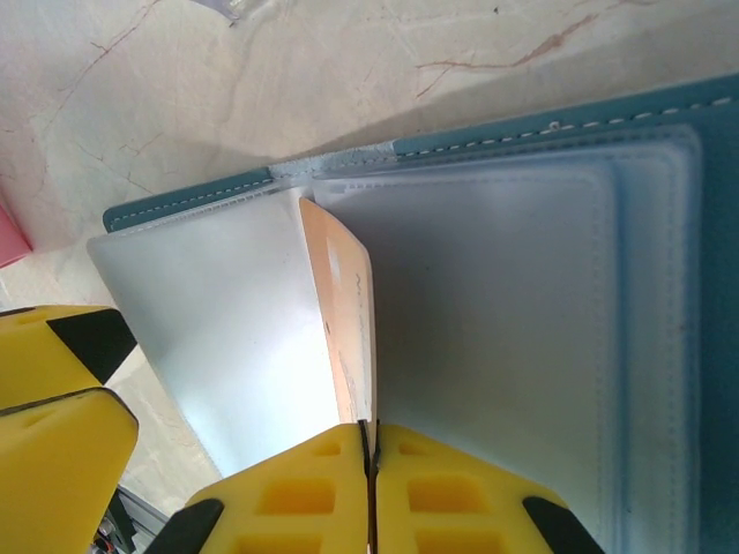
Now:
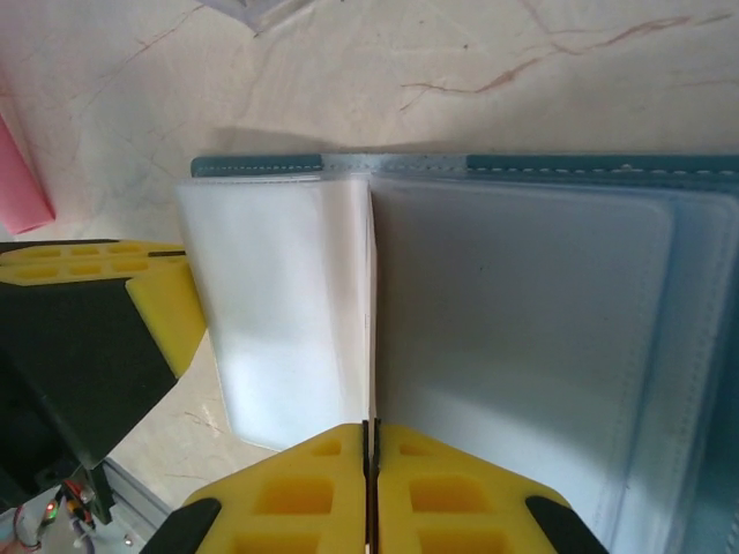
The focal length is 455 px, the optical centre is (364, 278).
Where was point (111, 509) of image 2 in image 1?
[133, 538]
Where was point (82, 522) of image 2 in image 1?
[105, 551]
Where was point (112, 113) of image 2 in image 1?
[78, 130]
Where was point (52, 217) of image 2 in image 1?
[29, 248]
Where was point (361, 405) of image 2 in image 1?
hidden
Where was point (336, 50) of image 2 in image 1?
[331, 31]
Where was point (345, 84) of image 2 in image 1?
[346, 72]
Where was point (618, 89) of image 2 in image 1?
[707, 42]
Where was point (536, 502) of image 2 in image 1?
on the gripper
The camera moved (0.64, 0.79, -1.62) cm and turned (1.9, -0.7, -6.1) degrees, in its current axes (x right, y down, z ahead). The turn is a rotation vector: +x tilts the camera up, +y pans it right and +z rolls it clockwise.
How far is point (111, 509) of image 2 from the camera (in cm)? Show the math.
Match in image 1: (133, 538)
Lens distortion: small
Corrected for the turn = (133, 538) rotated by (-1.9, 0.7, 6.1) degrees = (108, 530)
Shift in y = 530 - 509 = 21 px
Pixels from centre = 530 - 278 = 252 px
Depth = (focal length * move down - pixels from centre * move ahead) / shift = (455 * 0.79 - 252 * (-1.62)) / 21 = (359.45 - (-408.24)) / 21 = 767.69 / 21 = 36.6 cm
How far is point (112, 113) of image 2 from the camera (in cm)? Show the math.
Match in image 1: (78, 130)
Lens distortion: small
Corrected for the turn = (78, 130) rotated by (-1.9, 0.7, 6.1) degrees = (105, 119)
Shift in x = 105 - 112 = -7 px, too small to triangulate
Depth by eye ≈ 17.9 cm
